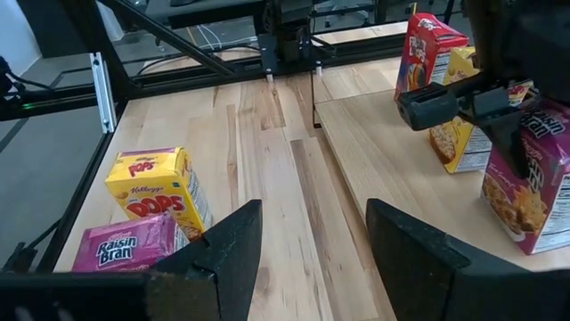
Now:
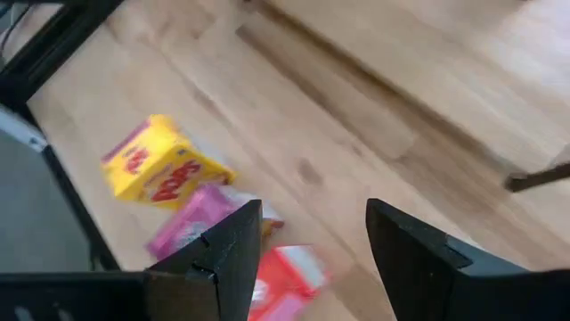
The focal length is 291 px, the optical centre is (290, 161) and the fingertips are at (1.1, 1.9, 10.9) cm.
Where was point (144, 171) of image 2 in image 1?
[139, 178]
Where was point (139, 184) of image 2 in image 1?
[129, 185]
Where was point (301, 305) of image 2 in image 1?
out of view
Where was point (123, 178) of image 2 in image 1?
[122, 173]
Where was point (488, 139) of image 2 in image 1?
out of view
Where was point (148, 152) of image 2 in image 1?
[153, 167]
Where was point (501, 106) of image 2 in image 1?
out of view
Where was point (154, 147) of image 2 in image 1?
[161, 166]
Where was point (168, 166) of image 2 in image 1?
[159, 188]
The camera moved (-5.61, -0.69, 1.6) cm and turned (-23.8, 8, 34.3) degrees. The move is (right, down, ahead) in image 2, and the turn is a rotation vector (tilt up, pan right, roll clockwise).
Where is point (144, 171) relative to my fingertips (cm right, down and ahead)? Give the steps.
In image 1: (139, 178)
Lens distortion: small
Corrected for the turn = (139, 178) rotated by (23.8, -8, -34.3) degrees = (89, 162)
Parallax in x = 89 - 144 = -55 px
Pixels from centre = 89 - 290 = -201 px
Depth = (focal length * move right - pixels from centre * move ahead) / parallax = (291 * (-5.61) - (-201) * 1.6) / (-55) = (-1632.51 - (-321.6)) / (-55) = -1310.91 / (-55) = 23.8 cm
Right of the camera ≈ -12.1 cm
Down from the camera ≈ 0.8 cm
Offset = (right, down, depth) - fingertips = (-12.1, 0.8, 23.8) - (1.1, 1.9, 10.9) = (-13.2, -1.1, 12.9) cm
If I closed now, would that point be between the fingertips? no
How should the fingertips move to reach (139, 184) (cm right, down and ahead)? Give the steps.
In image 1: (129, 185)
Lens distortion: small
Corrected for the turn = (129, 185) rotated by (23.8, -8, -34.3) degrees = (86, 173)
Parallax in x = 86 - 139 = -53 px
Pixels from centre = 86 - 290 = -204 px
Depth = (focal length * move right - pixels from centre * move ahead) / parallax = (291 * (-5.61) - (-204) * 1.6) / (-53) = (-1632.51 - (-326.4)) / (-53) = -1306.11 / (-53) = 24.6 cm
Right of the camera ≈ -13.0 cm
Down from the camera ≈ 1.9 cm
Offset = (right, down, depth) - fingertips = (-13.0, 1.9, 24.6) - (1.1, 1.9, 10.9) = (-14.1, 0.0, 13.7) cm
If I closed now, would that point be between the fingertips? no
